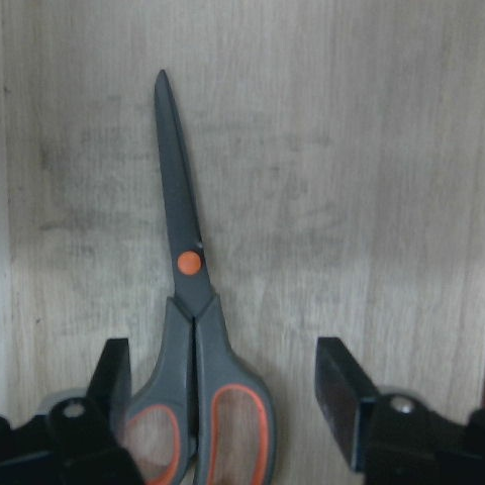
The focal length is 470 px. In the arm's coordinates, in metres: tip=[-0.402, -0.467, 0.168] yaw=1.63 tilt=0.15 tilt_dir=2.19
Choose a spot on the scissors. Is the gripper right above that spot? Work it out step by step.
Scissors: at (197, 369)
Spot straight below the gripper: (209, 322)
Offset right in the image ≈ -0.005 m
Offset up in the image ≈ -0.021 m
Image right, in the arm's axes = (cos(yaw), sin(yaw)) = (cos(1.63), sin(1.63)) = (-0.059, 0.998)
Image up, in the arm's axes = (-sin(yaw), cos(yaw)) = (-0.998, -0.059)
Move = offset right · image right + offset up · image up = -0.005 · (-0.059, 0.998) + (-0.021) · (-0.998, -0.059) = (0.021, -0.004) m
Goal = tip + move = (-0.402, -0.467) + (0.021, -0.004) = (-0.381, -0.471) m
Distance to move = √(0.021² + (-0.004)²) = 0.021 m
Lined up (within 0.02 m)? 0.021 ≥ 0.02, so no
